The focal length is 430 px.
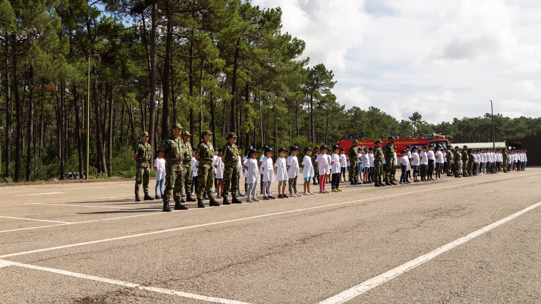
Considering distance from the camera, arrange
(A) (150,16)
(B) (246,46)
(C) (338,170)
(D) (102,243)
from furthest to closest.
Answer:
(B) (246,46), (A) (150,16), (C) (338,170), (D) (102,243)

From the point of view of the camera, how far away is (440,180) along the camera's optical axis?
2405cm

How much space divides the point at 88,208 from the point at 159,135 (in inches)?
2737

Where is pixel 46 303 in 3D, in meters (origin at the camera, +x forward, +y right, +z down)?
(3.88, -2.03, 1.37)

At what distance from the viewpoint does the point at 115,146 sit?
162ft

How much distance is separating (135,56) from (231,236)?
113ft

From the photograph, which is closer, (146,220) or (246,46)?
(146,220)

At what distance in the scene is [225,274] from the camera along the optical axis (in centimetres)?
482

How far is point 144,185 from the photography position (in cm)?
1434

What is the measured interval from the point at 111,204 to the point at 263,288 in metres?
9.88

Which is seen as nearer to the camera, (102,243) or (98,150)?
(102,243)

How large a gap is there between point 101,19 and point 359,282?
122 feet

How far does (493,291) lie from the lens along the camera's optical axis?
4195 millimetres

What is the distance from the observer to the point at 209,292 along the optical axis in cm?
417

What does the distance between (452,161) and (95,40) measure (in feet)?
101

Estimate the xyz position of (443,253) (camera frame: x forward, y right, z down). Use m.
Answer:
(5.74, 2.32, 1.37)

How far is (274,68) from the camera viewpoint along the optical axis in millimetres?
39500

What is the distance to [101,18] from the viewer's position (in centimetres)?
3625

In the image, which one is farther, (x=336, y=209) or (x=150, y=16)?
(x=150, y=16)

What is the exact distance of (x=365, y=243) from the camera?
6477 millimetres

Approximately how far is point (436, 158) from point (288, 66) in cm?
1915

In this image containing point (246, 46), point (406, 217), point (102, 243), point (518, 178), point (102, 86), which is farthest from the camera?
point (102, 86)

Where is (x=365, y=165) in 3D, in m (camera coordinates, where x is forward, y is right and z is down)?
(23.58, 5.22, 0.72)
